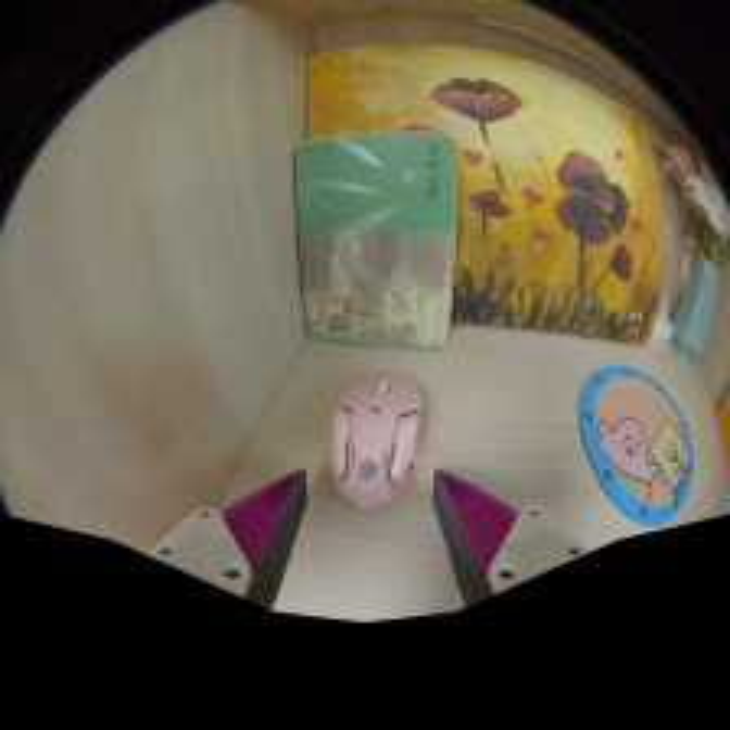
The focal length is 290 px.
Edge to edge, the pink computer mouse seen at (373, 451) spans 5.7 cm.
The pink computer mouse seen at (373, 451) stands 4.0 cm high.
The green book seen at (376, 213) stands 22.3 cm high.
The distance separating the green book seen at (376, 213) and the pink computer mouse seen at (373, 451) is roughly 22.0 cm.
